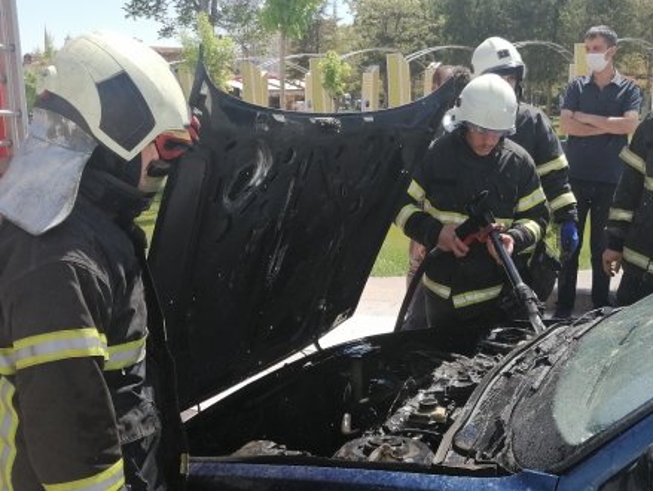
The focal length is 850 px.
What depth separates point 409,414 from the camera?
270cm

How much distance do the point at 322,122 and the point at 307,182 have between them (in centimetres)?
23

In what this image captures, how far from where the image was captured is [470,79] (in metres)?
4.14

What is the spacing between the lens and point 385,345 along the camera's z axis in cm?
348

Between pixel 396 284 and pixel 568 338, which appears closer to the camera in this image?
pixel 568 338

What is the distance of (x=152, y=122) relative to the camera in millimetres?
1920

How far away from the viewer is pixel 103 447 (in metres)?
1.77

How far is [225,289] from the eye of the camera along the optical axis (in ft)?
9.26

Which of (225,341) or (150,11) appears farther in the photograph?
(150,11)

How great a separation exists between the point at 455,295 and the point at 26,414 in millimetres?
2447

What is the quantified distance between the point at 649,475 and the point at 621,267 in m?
2.86

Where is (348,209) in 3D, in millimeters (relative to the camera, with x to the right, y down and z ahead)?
(88, -140, 3296)

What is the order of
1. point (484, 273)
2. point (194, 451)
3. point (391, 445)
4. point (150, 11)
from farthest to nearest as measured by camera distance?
point (150, 11) → point (484, 273) → point (194, 451) → point (391, 445)

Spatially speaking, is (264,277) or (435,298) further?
(435,298)

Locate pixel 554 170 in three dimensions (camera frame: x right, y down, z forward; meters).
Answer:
(1.22, -0.40, 4.50)

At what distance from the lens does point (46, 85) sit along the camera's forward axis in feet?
6.45

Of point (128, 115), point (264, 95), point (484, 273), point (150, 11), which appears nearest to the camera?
point (128, 115)

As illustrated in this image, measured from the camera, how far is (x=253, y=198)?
2690 millimetres

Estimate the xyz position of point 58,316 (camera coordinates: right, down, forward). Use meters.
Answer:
(-0.53, 0.14, 1.72)

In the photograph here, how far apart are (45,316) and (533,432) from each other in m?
1.15

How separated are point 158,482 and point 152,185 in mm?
733

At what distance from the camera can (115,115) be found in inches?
74.5

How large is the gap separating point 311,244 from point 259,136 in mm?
781
